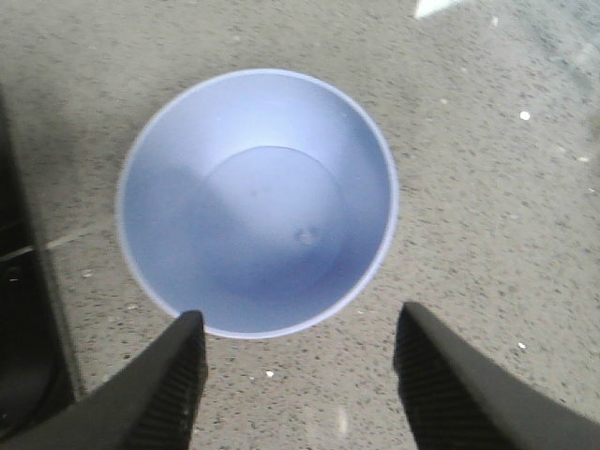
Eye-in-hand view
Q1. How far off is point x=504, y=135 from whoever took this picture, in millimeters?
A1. 327

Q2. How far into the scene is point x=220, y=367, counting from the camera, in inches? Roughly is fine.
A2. 12

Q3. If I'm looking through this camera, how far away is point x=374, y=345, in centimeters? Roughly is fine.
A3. 29

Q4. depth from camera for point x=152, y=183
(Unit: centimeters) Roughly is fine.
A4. 27

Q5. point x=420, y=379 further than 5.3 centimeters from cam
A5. Yes

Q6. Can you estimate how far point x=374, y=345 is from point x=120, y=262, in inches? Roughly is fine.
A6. 7

